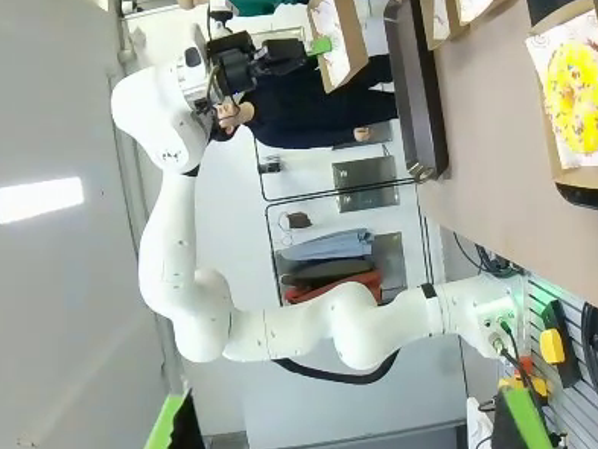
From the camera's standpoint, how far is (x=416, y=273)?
4486 mm

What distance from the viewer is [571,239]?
0.516 m

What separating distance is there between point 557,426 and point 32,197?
8.837ft

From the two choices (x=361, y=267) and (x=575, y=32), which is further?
(x=361, y=267)

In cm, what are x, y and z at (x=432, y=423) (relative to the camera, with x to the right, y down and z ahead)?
(113.7, 171.0, 443.1)

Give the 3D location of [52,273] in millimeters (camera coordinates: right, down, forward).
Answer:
(-1342, 251, 2796)

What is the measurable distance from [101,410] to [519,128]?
9.959 feet

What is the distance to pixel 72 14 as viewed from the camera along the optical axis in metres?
3.471

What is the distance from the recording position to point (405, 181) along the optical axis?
4.440 m

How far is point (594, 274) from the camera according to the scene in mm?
473

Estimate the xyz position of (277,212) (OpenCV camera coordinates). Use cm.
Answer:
(-17.3, -9.9, 444.5)

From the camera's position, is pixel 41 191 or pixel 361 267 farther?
pixel 361 267

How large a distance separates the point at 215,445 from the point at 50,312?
2331 millimetres

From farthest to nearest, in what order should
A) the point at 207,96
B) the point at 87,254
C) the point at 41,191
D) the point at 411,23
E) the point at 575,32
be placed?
the point at 87,254 > the point at 41,191 > the point at 411,23 > the point at 207,96 > the point at 575,32

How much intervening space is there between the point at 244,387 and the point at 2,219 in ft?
8.686

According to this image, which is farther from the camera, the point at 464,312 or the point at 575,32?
the point at 464,312

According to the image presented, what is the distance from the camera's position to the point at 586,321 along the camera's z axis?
733 mm

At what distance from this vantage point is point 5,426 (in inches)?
80.31

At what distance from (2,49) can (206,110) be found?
2.320 m

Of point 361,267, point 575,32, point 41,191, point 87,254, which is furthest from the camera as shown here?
point 361,267

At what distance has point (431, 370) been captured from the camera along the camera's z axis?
440.1 centimetres

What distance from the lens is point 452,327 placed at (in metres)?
1.096

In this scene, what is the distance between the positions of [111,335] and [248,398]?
149.3cm
